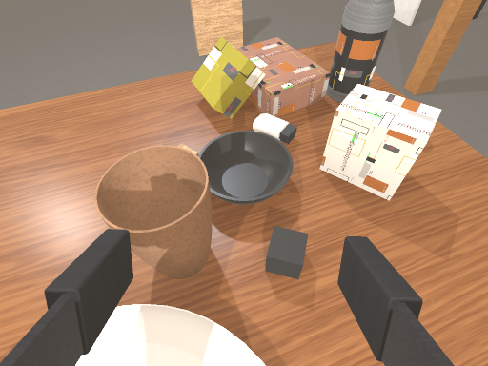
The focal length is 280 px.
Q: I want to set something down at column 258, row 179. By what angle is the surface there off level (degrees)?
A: 0
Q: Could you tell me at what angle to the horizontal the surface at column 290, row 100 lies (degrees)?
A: 90
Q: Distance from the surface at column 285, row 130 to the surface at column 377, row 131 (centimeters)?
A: 11.7
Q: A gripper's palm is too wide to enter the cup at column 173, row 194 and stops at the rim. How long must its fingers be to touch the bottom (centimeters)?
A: 9.6
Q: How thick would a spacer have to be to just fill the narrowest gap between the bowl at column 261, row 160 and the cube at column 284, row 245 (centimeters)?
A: 2.9
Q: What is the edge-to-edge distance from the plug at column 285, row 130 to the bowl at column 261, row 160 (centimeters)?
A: 2.7
